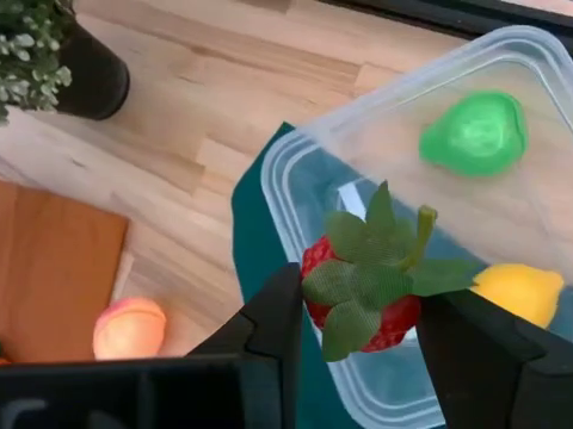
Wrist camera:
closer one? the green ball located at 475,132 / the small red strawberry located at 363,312 The small red strawberry
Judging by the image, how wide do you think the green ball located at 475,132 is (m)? 0.060 meters
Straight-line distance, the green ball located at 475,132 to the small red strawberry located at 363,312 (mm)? 165 millimeters
